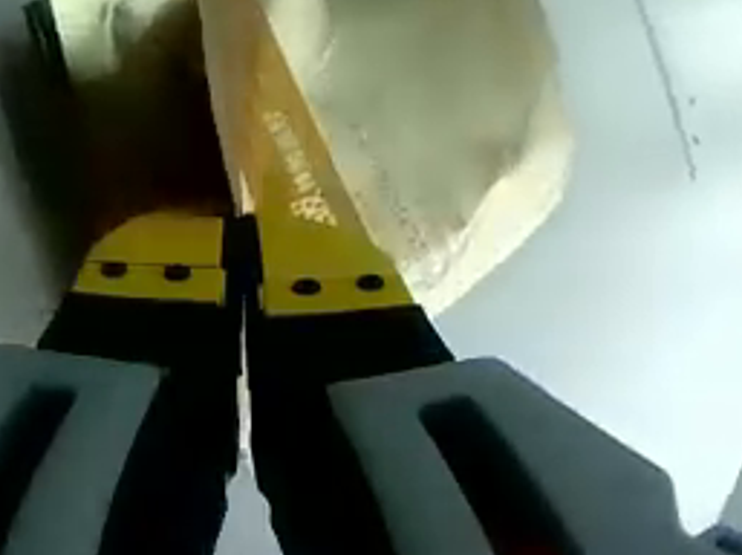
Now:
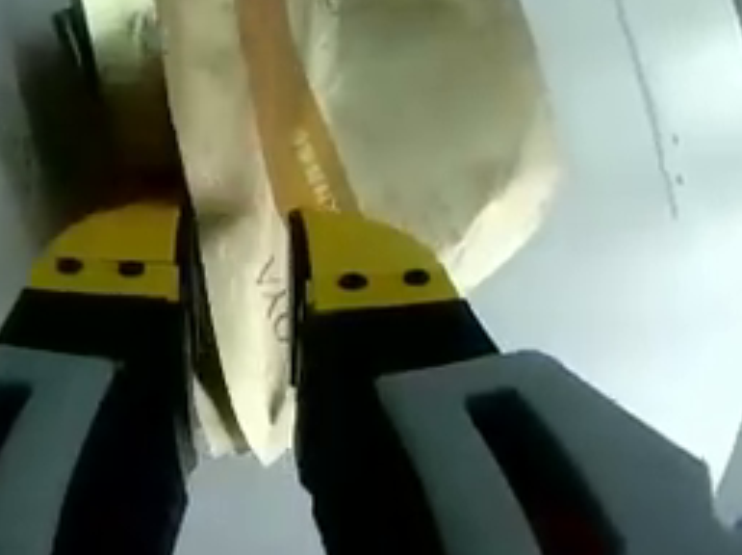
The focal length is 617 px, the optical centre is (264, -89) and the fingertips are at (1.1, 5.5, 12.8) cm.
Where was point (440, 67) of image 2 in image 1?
[436, 39]
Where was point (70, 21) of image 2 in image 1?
[38, 14]
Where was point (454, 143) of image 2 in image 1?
[455, 118]
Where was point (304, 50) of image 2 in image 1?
[282, 28]
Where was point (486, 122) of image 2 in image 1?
[490, 96]
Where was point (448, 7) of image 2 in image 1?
out of view
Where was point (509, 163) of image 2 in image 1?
[518, 137]
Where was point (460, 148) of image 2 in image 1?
[462, 124]
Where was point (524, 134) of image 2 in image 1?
[533, 105]
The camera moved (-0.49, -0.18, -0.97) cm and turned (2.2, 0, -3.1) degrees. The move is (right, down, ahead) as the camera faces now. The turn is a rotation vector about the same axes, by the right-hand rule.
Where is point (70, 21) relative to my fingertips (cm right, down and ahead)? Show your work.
Match in image 1: (38, 14)
Lens distortion: too large to triangulate
Estimated depth ≈ 14.0 cm
Right of the camera ≈ -4.6 cm
Down from the camera ≈ 2.6 cm
From the fingertips = (right, down, depth) − fingertips = (-4.6, 2.6, 14.0) − (1.1, 5.5, 12.8) = (-5.7, -2.9, 1.2) cm
Between the fingers? no
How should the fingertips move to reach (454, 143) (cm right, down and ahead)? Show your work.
Match in image 1: (455, 118)
Lens distortion: too large to triangulate
Estimated depth ≈ 17.5 cm
Right of the camera ≈ 5.9 cm
Down from the camera ≈ 7.2 cm
From the fingertips = (right, down, depth) − fingertips = (5.9, 7.2, 17.5) − (1.1, 5.5, 12.8) = (4.8, 1.7, 4.7) cm
Between the fingers? no
